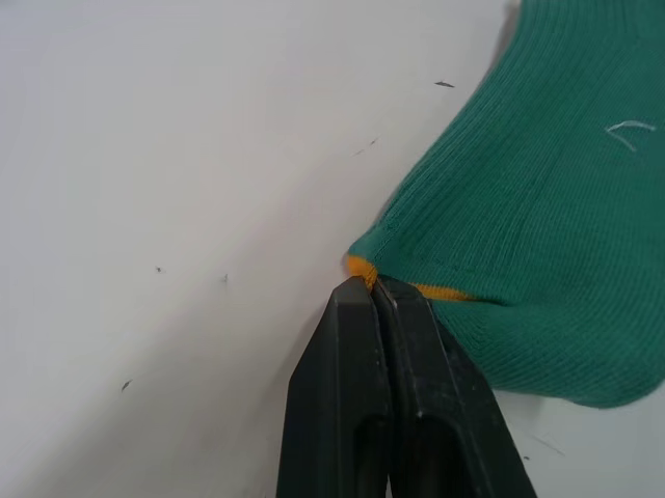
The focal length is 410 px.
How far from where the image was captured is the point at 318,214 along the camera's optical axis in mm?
117

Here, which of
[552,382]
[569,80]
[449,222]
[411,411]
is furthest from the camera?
[569,80]

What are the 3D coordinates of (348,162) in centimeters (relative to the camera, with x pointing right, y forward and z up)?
(0.5, 12.6, 2.6)

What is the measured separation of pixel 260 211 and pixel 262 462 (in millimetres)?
64

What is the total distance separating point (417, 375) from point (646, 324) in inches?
2.32

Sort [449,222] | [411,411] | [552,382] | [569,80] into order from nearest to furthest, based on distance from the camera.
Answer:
[411,411] → [552,382] → [449,222] → [569,80]

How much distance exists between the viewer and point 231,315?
0.103 m

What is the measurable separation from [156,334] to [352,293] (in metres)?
0.051

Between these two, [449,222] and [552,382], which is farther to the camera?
[449,222]

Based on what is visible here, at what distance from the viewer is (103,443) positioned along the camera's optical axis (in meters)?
0.088

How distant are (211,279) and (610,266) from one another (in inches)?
3.85

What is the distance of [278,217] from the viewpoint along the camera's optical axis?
4.59 inches

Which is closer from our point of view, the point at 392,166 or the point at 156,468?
the point at 156,468

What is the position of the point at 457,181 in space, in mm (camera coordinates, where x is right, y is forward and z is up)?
(33, 109, 17)

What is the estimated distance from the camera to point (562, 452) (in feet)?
0.271

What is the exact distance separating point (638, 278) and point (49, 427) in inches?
5.34

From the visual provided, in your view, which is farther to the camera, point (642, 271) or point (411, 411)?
point (642, 271)

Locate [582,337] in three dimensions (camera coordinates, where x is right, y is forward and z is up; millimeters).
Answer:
(51, 83, -19)

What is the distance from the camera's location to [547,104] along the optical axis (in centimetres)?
12.6

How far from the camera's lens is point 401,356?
6.5cm

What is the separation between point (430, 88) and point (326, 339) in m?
0.109

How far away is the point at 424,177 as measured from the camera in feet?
0.354

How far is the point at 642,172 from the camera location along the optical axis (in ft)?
0.378
